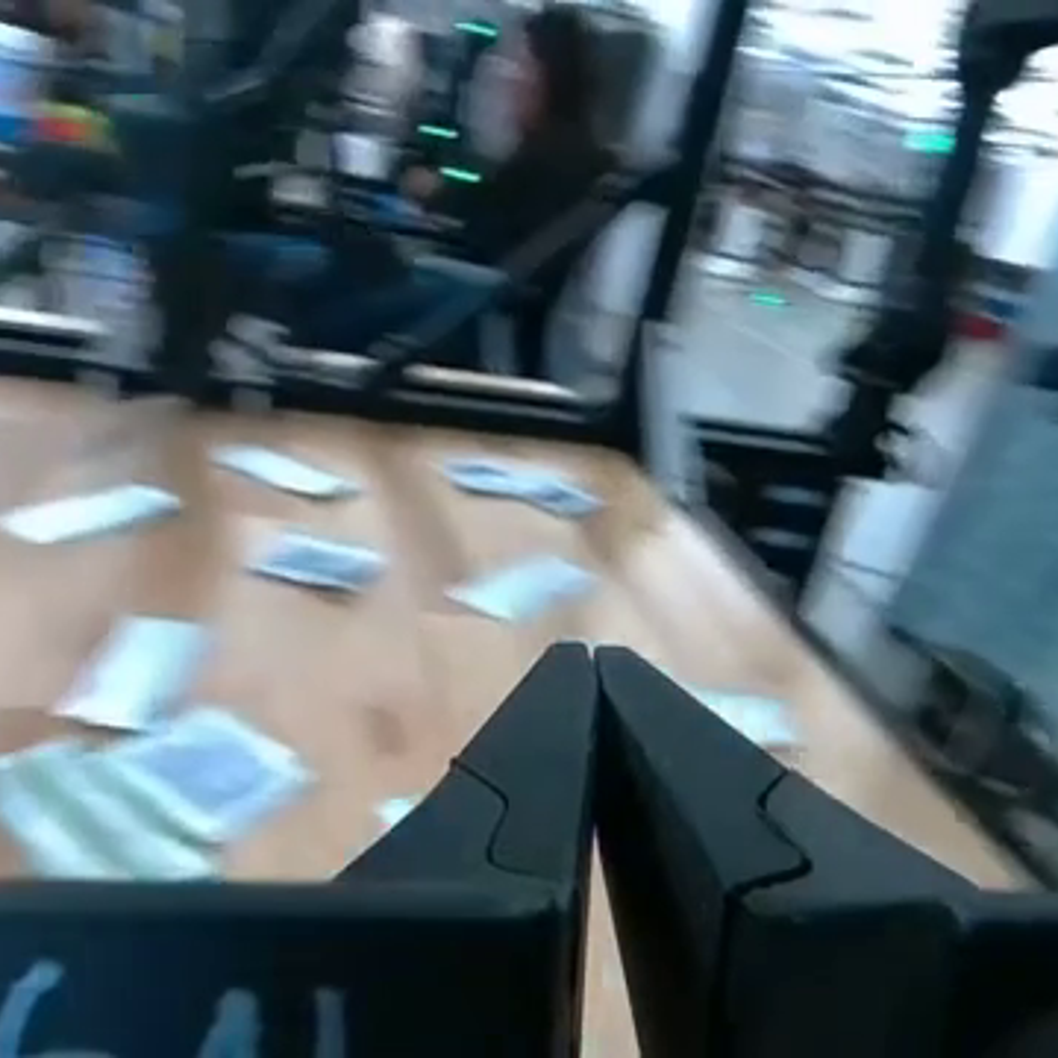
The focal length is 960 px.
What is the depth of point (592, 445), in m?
0.820
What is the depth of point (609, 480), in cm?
74.4
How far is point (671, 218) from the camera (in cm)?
79.5
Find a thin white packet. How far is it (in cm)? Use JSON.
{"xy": [69, 518], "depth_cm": 50.3}
